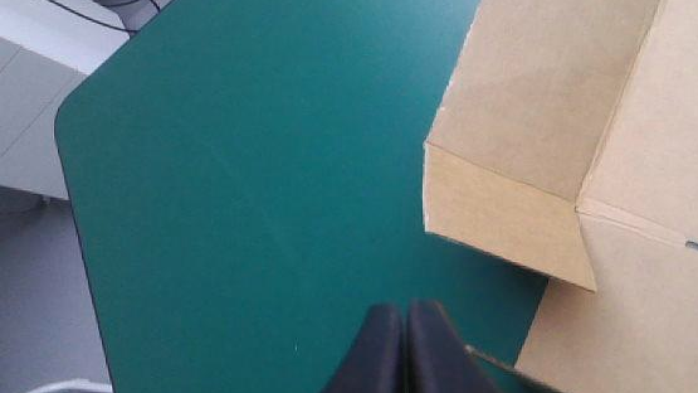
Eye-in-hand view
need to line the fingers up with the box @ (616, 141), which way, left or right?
right
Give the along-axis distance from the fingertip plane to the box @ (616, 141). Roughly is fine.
25 cm.
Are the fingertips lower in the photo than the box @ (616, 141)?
Yes.
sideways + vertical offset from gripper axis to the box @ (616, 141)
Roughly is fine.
13 cm right, then 3 cm down.
